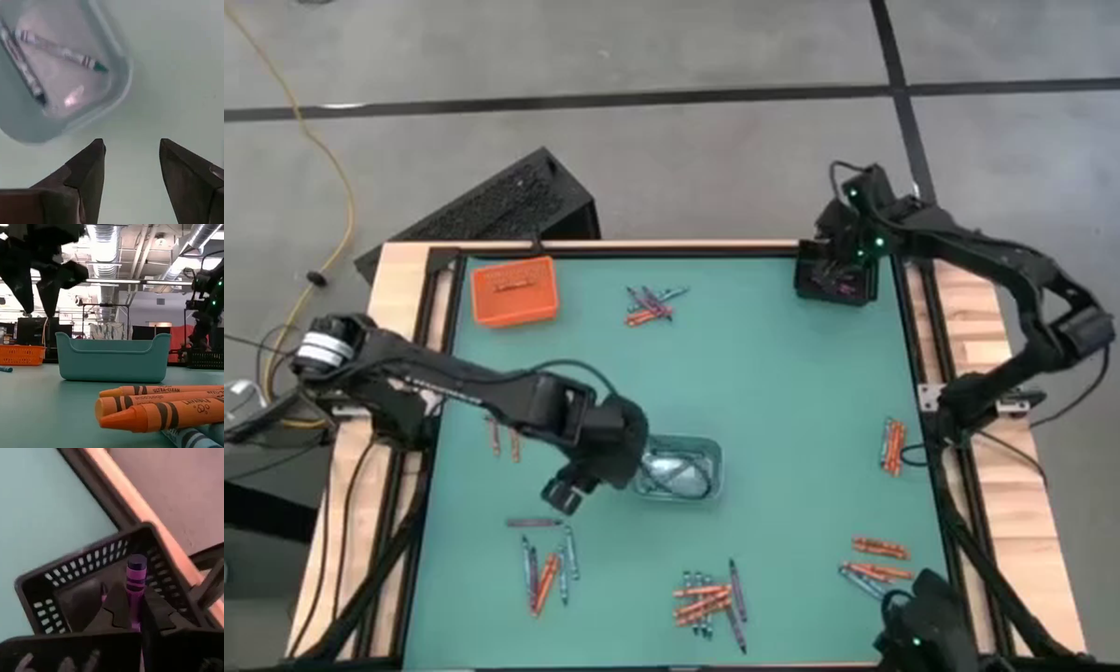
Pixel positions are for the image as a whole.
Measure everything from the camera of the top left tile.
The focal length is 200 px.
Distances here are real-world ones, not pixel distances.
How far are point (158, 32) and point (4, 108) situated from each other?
165mm

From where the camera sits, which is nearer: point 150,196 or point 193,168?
point 193,168

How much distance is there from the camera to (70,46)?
0.189 meters

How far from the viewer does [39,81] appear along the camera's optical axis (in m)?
0.193

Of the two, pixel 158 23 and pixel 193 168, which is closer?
pixel 193 168

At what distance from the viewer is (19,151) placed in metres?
0.202

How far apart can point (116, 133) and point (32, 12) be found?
0.139m

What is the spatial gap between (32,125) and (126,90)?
99 mm

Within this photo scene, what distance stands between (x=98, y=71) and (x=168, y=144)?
0.113m

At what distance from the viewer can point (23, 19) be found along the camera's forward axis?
0.619ft

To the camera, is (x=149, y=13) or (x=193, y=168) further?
(x=149, y=13)

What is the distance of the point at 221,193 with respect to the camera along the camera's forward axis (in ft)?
0.179

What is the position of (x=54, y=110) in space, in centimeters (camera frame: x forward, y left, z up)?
(19.4, 5.5, 0.1)

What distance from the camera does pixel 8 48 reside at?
0.186 m

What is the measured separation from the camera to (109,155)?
0.198m

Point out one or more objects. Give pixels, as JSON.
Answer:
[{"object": "clear-grey tray", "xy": [117, 87]}]

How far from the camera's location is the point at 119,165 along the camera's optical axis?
19.8 centimetres

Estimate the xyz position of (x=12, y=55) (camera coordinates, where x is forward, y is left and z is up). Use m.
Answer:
(0.187, 0.092, 0.052)
